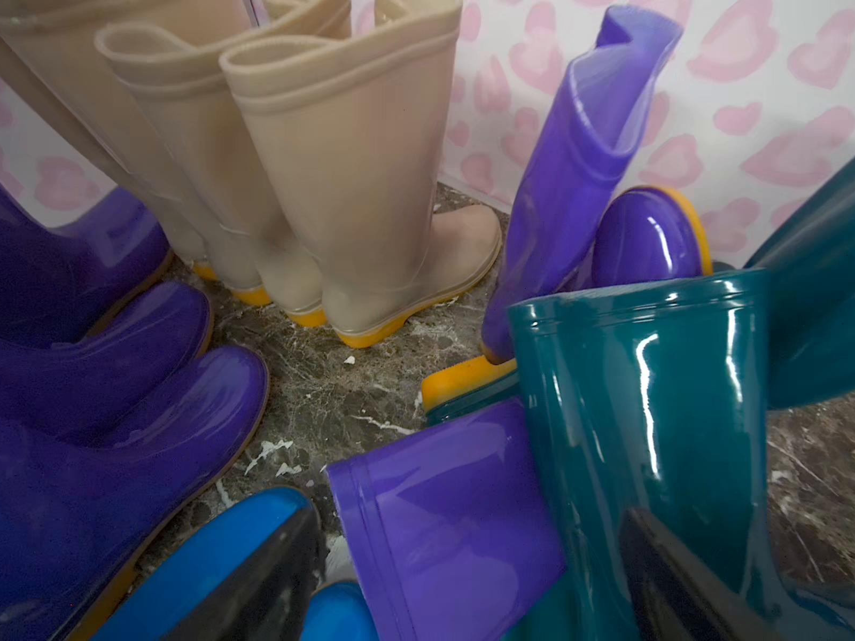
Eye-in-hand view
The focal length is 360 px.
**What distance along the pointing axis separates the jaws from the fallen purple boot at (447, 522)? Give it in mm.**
Projected onto the approach axis, the distance from the fingertips to the fallen purple boot at (447, 522) comes to 66mm.

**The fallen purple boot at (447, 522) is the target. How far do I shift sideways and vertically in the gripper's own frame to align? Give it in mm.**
In the gripper's frame, pointing the fingers straight at the fallen purple boot at (447, 522) calls for a shift of 12mm to the left and 90mm down.

